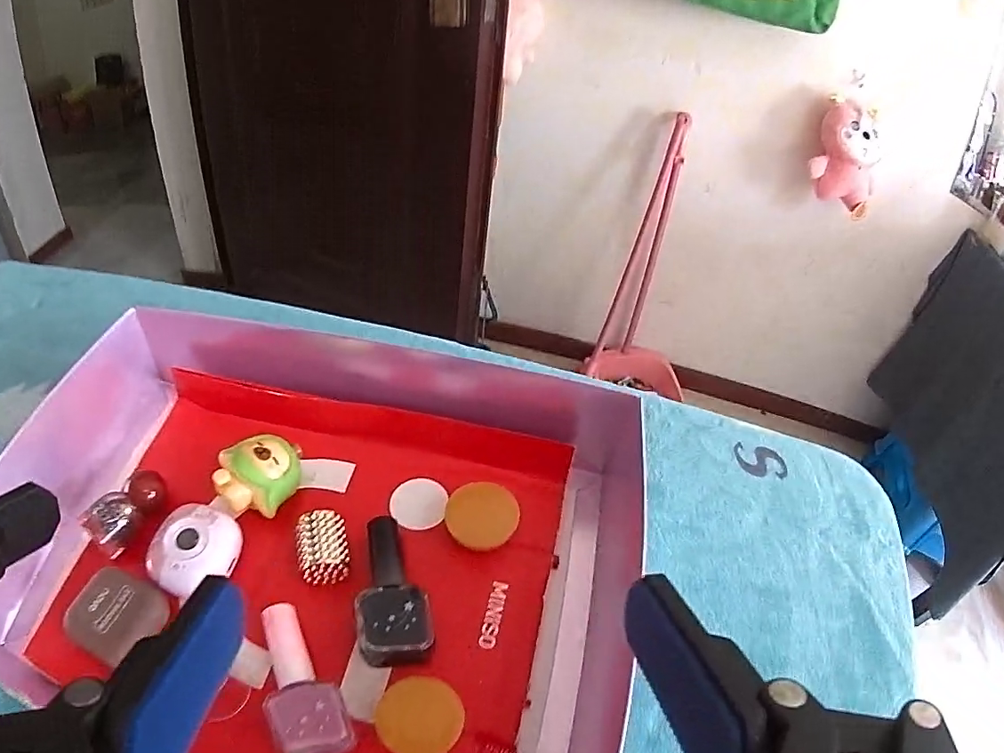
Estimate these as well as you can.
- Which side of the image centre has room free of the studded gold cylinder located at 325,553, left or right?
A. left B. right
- B
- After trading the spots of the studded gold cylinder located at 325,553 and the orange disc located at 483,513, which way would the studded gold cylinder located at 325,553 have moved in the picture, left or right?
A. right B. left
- A
